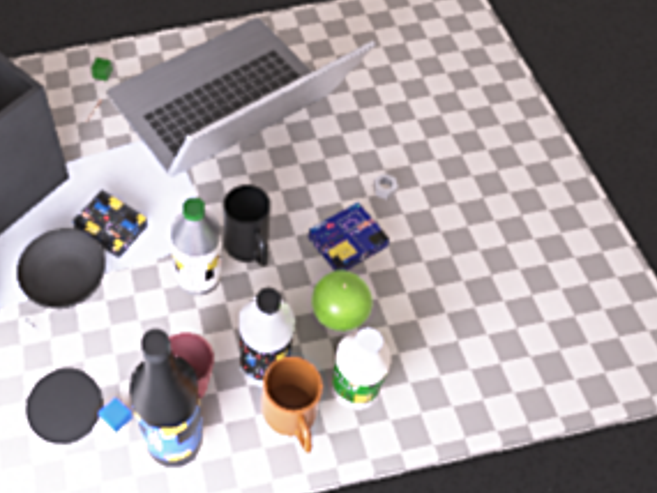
Depth of the bowl at pixel (61,268) from the viewer? A rough figure will do. Write numbers in words. Answer: one hundred eighteen centimetres
Relative to the camera, is the spot at pixel (369,344) nearer than the spot at pixel (100,199)? True or false? Answer: true
How far from the bottle at pixel (197,247) is the bowl at pixel (61,268)? A rough figure will do. Write numbers in words. Answer: twenty-four centimetres
Identify whichever of the bottle at pixel (197,247) and the spot at pixel (155,346) lies farther from the camera. Answer: the bottle at pixel (197,247)
Quick one: depth of the spot at pixel (93,109)? A rough figure will do. Write numbers in words. Answer: one hundred thirty-four centimetres
Looking at this photo, what's the depth of the spot at pixel (137,74)? A rough figure will do. Write numbers in words. Answer: one hundred thirty-seven centimetres
Distance of the spot at pixel (217,167) relative to the spot at pixel (100,199)? A rough figure will do. Write numbers in words. Answer: twenty centimetres
Estimate the real-world distance between the spot at pixel (369,344) and the spot at pixel (222,40). A rough figure will do. Write numbers in words. Answer: sixty-six centimetres
